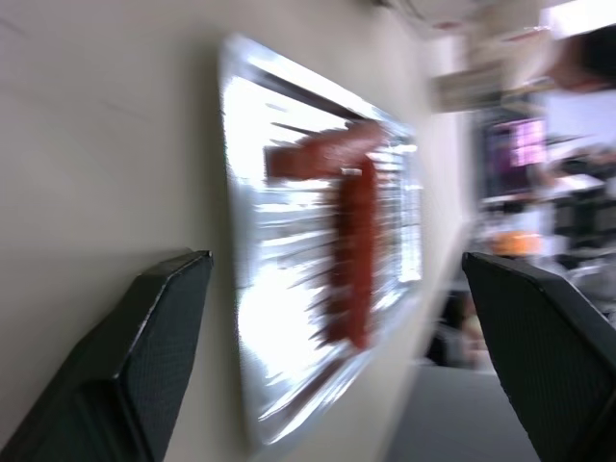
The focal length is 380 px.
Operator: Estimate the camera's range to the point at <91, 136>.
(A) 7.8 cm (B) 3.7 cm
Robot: A
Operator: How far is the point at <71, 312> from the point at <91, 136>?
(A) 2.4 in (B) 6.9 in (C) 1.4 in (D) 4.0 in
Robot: C
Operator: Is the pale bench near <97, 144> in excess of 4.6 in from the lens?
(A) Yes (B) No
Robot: B
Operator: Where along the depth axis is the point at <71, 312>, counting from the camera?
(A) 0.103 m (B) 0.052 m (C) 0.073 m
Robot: C
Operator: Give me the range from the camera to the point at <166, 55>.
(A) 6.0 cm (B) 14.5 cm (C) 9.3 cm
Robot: C
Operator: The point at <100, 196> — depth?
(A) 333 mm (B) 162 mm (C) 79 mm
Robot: C
